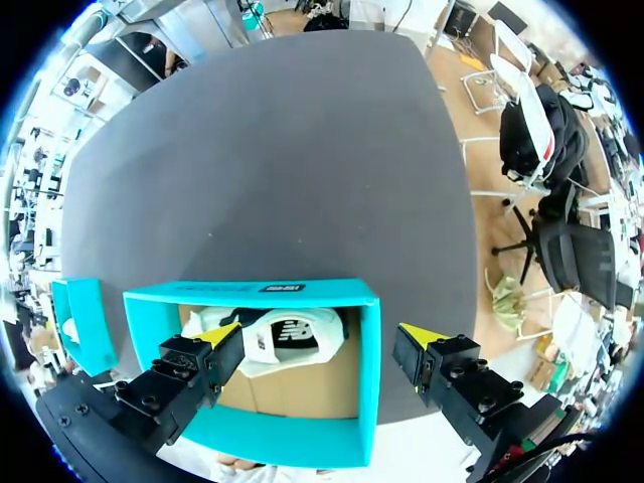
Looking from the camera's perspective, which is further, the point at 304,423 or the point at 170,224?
the point at 170,224

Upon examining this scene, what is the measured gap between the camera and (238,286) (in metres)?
0.304

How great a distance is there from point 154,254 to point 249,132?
1.088 ft

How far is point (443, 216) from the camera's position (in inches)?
12.94

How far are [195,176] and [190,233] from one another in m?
0.118

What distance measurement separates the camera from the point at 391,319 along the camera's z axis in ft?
1.088

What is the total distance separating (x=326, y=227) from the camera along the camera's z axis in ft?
1.123

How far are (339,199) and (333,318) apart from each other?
18.8 cm

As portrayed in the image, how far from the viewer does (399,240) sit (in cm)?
33.4

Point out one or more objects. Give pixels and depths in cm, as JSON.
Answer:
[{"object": "shoe", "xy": [290, 338], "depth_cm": 29.1}]

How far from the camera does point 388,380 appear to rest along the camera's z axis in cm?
32.7

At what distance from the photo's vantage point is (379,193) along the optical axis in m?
0.338

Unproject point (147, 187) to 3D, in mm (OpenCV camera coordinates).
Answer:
(-419, -142, 374)

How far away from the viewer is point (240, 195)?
1.162 ft

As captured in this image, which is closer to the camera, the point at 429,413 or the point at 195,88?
the point at 429,413

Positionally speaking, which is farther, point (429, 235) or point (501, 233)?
point (501, 233)

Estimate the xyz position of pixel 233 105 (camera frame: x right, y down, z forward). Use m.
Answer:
(-0.189, -0.309, 0.362)

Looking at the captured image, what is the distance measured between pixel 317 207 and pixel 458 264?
0.888ft
